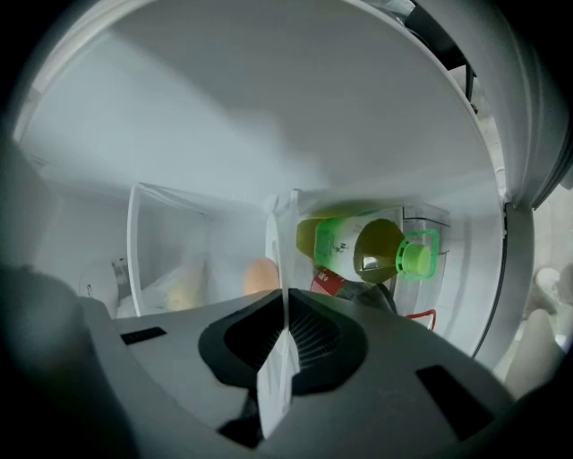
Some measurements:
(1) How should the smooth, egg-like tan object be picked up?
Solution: Grip it gently and move it slowly, since it looks like an egg and could crack.
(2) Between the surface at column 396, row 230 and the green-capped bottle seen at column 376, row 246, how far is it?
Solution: 3.5 cm
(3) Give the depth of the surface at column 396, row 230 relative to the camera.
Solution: 13.8 cm
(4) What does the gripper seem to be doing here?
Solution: It seems to be reaching into a white, fridge-like compartment to take out or put away items.
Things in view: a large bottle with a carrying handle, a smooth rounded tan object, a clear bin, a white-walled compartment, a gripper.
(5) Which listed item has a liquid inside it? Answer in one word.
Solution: Bottle
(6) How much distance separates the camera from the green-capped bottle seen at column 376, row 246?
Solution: 13.8 cm
